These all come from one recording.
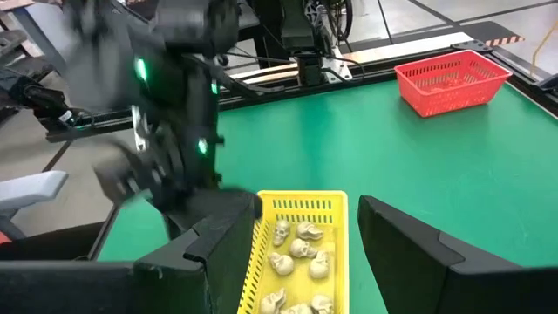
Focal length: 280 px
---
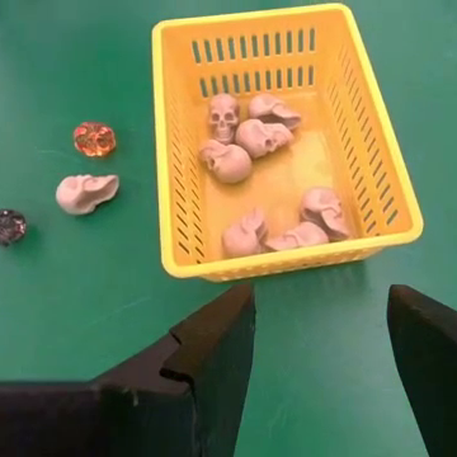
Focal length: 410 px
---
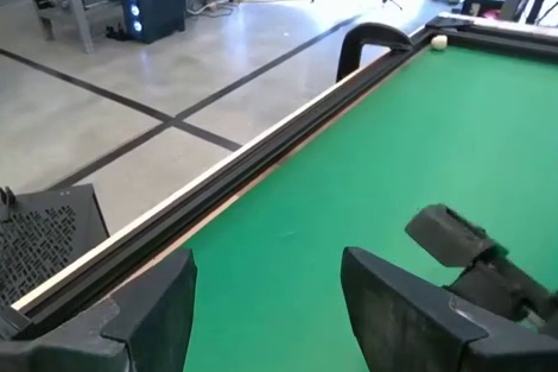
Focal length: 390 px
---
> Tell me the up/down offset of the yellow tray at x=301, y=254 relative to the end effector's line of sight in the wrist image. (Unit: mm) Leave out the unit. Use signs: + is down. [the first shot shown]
172
